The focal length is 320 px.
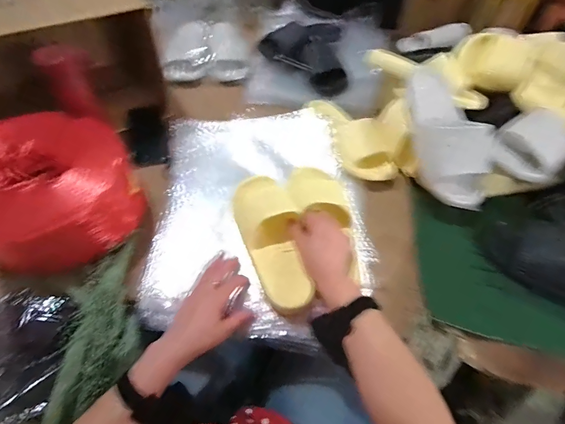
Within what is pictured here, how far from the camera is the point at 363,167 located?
0.659 meters

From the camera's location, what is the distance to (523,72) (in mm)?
662

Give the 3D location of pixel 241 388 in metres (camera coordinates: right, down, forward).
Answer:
(-0.071, 0.308, 0.563)

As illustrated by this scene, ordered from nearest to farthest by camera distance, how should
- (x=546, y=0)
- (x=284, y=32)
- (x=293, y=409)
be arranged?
(x=293, y=409) < (x=284, y=32) < (x=546, y=0)

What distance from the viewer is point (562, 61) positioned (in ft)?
2.699

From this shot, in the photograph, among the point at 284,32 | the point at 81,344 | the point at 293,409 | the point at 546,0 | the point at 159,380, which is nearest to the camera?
the point at 159,380

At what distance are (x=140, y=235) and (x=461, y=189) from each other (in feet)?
1.850

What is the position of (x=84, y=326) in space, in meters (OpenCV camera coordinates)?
(-0.288, 0.166, 0.457)

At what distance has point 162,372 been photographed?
0.407 m

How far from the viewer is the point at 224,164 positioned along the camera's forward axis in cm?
65.4

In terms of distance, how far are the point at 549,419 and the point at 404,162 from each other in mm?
578

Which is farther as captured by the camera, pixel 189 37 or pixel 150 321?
pixel 189 37

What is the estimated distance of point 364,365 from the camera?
40.3 cm

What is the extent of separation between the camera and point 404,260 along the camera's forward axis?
57.5 centimetres

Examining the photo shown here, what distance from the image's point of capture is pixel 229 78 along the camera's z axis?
0.851 meters

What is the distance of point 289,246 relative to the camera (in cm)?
54.5

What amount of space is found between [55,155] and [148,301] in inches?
12.07

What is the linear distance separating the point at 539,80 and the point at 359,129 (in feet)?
1.207

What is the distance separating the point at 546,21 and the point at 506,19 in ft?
3.018

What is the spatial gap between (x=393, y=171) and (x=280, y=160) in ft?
0.748

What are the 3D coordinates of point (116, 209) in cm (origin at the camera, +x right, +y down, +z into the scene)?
(-26.3, -0.4, 50.2)

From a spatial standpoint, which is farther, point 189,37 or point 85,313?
point 189,37

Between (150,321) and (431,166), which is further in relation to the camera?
(431,166)
